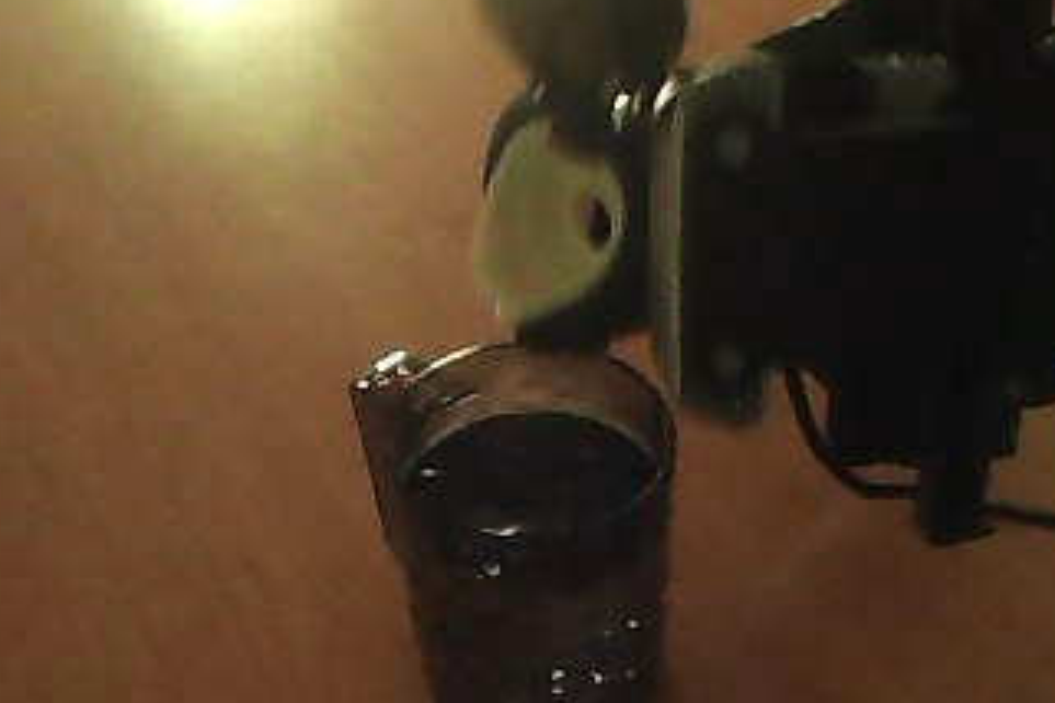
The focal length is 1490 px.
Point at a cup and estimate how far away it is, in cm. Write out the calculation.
Location: (537, 550)
Edge pixels: (396, 561), (667, 534)
Apparent size = √((667 - 396)² + (561 - 534)²) = 272 px
Actual size ≈ 7.5 cm
Depth = focal length × actual size / apparent size = 1490 × 7.5 / 272 = 41.1 cm
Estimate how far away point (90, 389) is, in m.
0.558
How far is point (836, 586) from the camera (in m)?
0.495
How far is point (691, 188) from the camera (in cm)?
30.9
